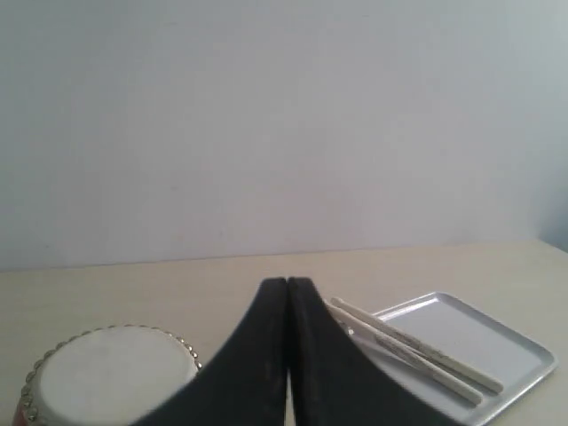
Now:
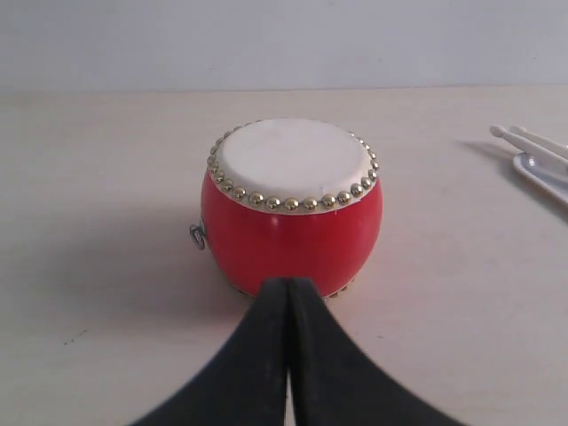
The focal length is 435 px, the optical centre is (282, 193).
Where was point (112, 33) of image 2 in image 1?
out of view
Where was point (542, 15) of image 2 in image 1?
[348, 198]
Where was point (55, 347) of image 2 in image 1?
out of view
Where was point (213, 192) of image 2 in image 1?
out of view
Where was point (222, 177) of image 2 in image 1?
[35, 415]
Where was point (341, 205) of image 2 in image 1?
out of view
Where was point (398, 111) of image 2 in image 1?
[239, 282]
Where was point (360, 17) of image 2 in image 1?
[201, 199]
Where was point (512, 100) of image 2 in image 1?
[334, 267]
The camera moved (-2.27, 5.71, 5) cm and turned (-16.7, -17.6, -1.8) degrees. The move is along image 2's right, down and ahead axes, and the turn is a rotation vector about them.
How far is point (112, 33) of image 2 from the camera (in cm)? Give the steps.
In image 1: out of view, so can't triangulate
Depth ≈ 60.5 cm
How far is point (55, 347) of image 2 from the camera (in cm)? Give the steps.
In image 1: out of view, so can't triangulate
Depth ≈ 30.3 cm
